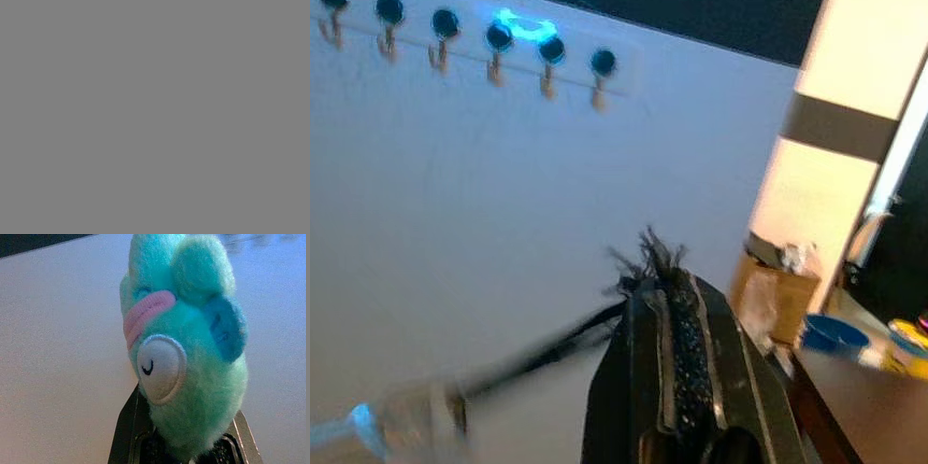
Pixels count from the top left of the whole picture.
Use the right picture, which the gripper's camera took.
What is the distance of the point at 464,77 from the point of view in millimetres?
386

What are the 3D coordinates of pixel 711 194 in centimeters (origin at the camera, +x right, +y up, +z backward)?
(9.0, 3.6, -42.2)

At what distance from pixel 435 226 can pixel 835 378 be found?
81.7cm

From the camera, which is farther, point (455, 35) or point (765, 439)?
point (455, 35)

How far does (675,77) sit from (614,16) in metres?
0.074

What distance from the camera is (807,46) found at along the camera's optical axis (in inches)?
15.81

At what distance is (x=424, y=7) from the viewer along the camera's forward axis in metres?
0.371

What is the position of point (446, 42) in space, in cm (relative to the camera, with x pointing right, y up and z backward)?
(-14.6, 16.0, -37.1)

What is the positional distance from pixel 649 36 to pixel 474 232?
0.791 ft

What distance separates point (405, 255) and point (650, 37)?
0.998 ft

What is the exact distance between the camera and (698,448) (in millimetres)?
68

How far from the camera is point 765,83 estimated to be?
0.406 meters

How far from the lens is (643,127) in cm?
40.6

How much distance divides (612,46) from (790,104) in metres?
0.176

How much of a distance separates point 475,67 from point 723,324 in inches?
14.58

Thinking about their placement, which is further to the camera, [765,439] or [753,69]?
[753,69]

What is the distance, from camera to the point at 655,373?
0.245 ft

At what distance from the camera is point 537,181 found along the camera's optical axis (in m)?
0.410

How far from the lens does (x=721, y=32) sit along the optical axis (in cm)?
39.2

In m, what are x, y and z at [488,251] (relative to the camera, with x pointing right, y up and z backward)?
(-0.125, -0.020, -0.420)

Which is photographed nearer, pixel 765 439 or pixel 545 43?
pixel 765 439
